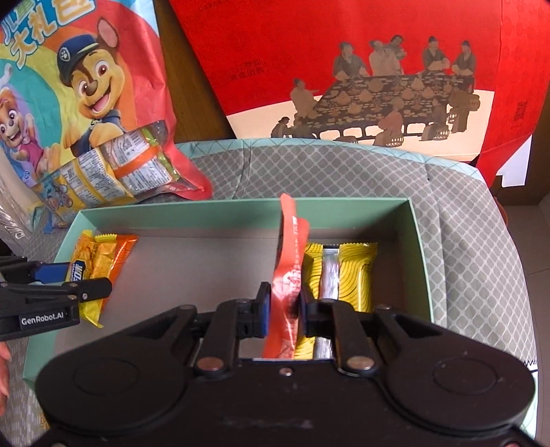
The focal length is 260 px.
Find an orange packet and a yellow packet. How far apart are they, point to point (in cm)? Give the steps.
Orange packet: pixel (281, 337), depth ≈ 12.0 cm
Yellow packet: pixel (356, 258), depth ≈ 20.5 cm
Offset in the image plane ≈ 6.7 cm
Depth offset = 20.5 − 12.0 = 8.5 cm
Straight-line distance = √(offset in the image plane² + depth offset²) = √(6.7² + 8.5²) = 10.8 cm
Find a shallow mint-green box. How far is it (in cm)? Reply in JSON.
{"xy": [203, 255], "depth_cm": 25.2}
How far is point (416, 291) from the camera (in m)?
0.163
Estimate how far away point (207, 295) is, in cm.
22.6
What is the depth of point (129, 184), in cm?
28.4
